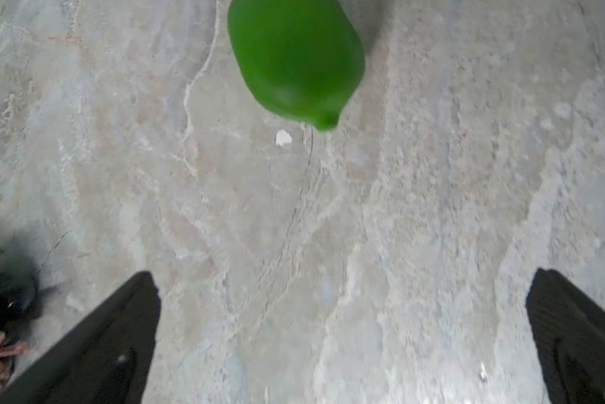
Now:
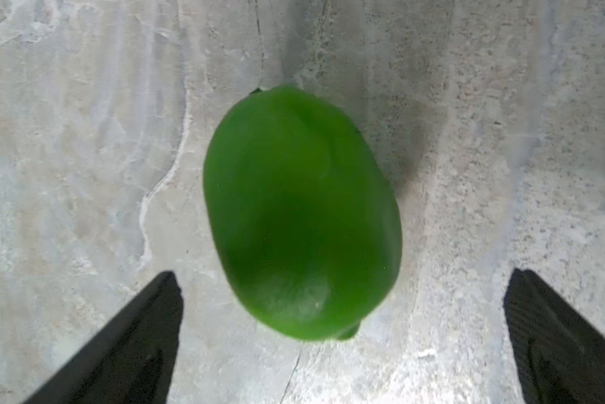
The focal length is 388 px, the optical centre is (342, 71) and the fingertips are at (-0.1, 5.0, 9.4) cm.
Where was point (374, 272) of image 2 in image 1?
[347, 68]
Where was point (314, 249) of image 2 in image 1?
[308, 56]
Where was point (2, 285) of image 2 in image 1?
[82, 170]
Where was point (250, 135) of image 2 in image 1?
out of view
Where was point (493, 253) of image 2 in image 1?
[437, 84]
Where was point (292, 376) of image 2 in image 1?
[297, 203]
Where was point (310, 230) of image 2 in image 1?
[304, 45]
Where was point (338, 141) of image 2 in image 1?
out of view
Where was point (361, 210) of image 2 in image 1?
[334, 29]
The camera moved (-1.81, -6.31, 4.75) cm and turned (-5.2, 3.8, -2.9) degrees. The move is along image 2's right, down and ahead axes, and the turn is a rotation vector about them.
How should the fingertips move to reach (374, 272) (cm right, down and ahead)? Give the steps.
Same point in image 1: (347, 68)
Lens distortion: small
With the camera's turn undone = (347, 68) rotated by (5.2, -3.8, 2.9) degrees = (322, 32)
Shift in y = 32 - 272 = -240 px
Pixels from centre = 32 - 71 = -39 px
Depth = (focal length * move down - pixels from centre * move ahead) / shift = (388 * (-6.31) - (-39) * 4.75) / (-240) = (-2448.28 - (-185.25)) / (-240) = -2263.03 / (-240) = 9.4 cm
Right of the camera ≈ 0.8 cm
Down from the camera ≈ 4.6 cm
Offset = (right, down, depth) - fingertips = (0.8, 4.6, 9.4) - (-0.1, 5.0, 9.4) = (0.9, -0.4, 0.0) cm
Between the fingers? yes
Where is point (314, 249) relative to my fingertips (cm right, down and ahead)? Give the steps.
Same point in image 1: (308, 56)
Lens distortion: small
With the camera's turn undone = (308, 56) rotated by (5.2, -3.8, 2.9) degrees = (283, 18)
Shift in y = 18 - 249 = -231 px
Pixels from centre = 18 - 71 = -53 px
Depth = (focal length * move down - pixels from centre * move ahead) / shift = (388 * (-6.31) - (-53) * 4.75) / (-231) = (-2448.28 - (-251.75)) / (-231) = -2196.53 / (-231) = 9.5 cm
Right of the camera ≈ -0.7 cm
Down from the camera ≈ 4.1 cm
Offset = (right, down, depth) - fingertips = (-0.7, 4.1, 9.5) - (-0.1, 5.0, 9.4) = (-0.6, -0.9, 0.1) cm
Between the fingers? maybe
